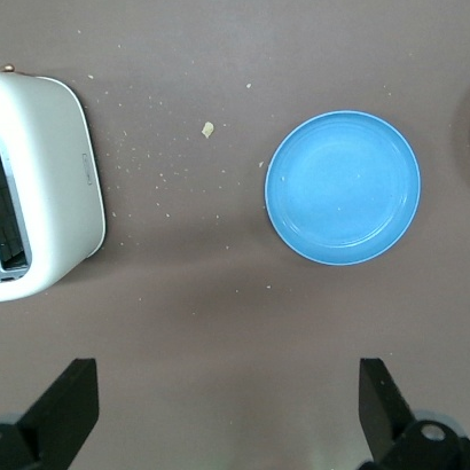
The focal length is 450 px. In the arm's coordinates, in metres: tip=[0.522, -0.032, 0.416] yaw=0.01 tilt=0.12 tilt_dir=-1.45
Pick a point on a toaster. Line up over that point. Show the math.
Toaster: pixel (14, 131)
Spot straight below the gripper: (245, 179)
Offset right in the image: about -0.207 m
Offset up in the image: about 0.077 m
Image right, in the arm's axes = (cos(yaw), sin(yaw)) = (cos(0.01), sin(0.01)) = (1.000, 0.010)
Image up, in the arm's axes = (-sin(yaw), cos(yaw)) = (-0.010, 1.000)
Move = offset right * image right + offset up * image up = -0.207 * (1.000, 0.010) + 0.077 * (-0.010, 1.000) = (-0.208, 0.075) m
New position = tip + move = (0.522, -0.032) + (-0.208, 0.075) = (0.314, 0.043) m
Length of the move = sqrt((-0.208)^2 + 0.075^2) = 0.221 m
Lined up to begin with (within 0.02 m)? 0.221 >= 0.02, so no
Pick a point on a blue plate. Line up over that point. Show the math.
Blue plate: pixel (342, 183)
Spot straight below the gripper: (245, 179)
Offset right in the image: about 0.126 m
Offset up in the image: about -0.008 m
Image right, in the arm's axes = (cos(yaw), sin(yaw)) = (cos(0.01), sin(0.01)) = (1.000, 0.010)
Image up, in the arm's axes = (-sin(yaw), cos(yaw)) = (-0.010, 1.000)
Move = offset right * image right + offset up * image up = 0.126 * (1.000, 0.010) + (-0.008) * (-0.010, 1.000) = (0.126, -0.007) m
New position = tip + move = (0.522, -0.032) + (0.126, -0.007) = (0.648, -0.039) m
Length of the move = sqrt(0.126^2 + (-0.007)^2) = 0.126 m
Lined up to begin with (within 0.02 m)? 0.126 >= 0.02, so no
